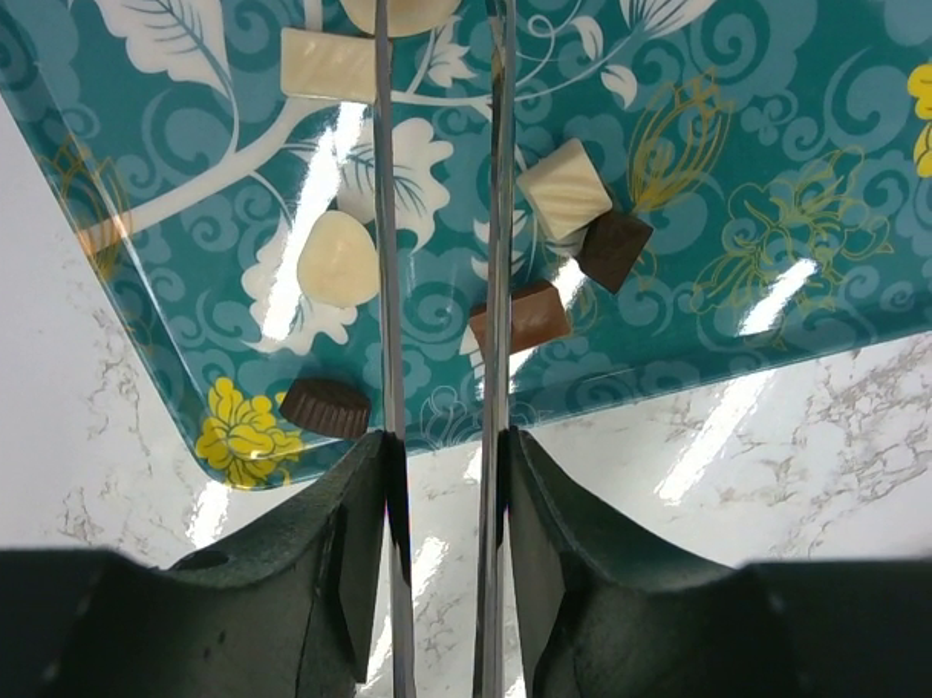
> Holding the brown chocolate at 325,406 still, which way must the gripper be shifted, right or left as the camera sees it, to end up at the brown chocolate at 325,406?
left
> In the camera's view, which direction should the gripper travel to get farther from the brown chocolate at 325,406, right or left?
right
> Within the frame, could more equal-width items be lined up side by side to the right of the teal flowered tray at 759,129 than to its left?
no
